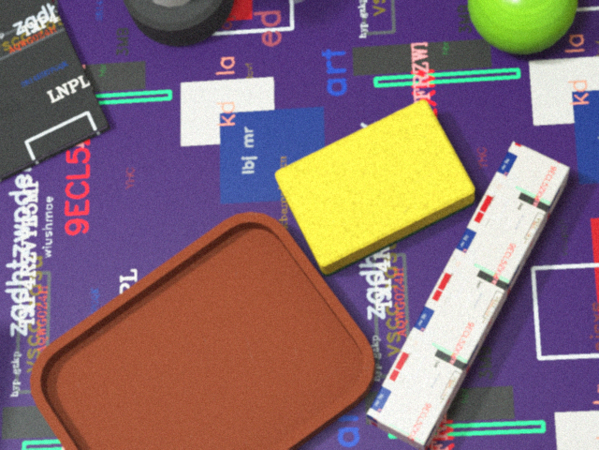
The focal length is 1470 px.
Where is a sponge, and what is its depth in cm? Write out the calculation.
Position in the image: (375, 187)
Edge pixels: (298, 226), (453, 149)
Size in pixels = sqrt((453 - 298)^2 + (226 - 149)^2) = 173 px
Actual size: about 11.3 cm
Distance from the camera = focal length * actual size / size in pixels = 1470 * 11.3 / 173 = 96.0 cm
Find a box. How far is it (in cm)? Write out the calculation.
Position in the image: (468, 296)
Edge pixels: (394, 436), (542, 155)
Size in pixels = sqrt((542 - 394)^2 + (436 - 155)^2) = 318 px
Actual size: about 20.3 cm
Distance from the camera = focal length * actual size / size in pixels = 1470 * 20.3 / 318 = 93.8 cm
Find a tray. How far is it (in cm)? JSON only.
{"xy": [210, 352], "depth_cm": 96.7}
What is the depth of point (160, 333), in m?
0.975
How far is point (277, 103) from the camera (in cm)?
101.4
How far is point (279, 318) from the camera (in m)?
0.969
